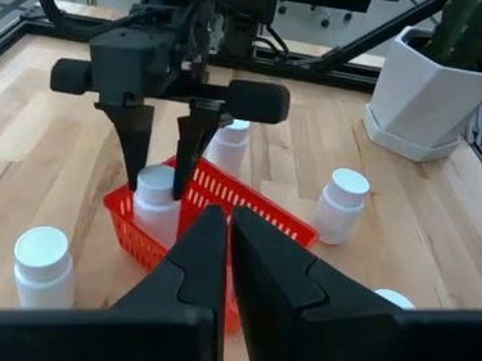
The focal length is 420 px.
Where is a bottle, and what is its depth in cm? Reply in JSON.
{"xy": [43, 267], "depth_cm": 27.5}
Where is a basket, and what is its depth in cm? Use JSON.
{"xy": [215, 189], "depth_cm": 40.4}
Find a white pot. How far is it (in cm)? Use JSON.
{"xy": [428, 94], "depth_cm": 50.0}
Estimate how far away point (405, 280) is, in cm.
39.3
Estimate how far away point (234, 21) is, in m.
0.676
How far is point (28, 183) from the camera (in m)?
0.430
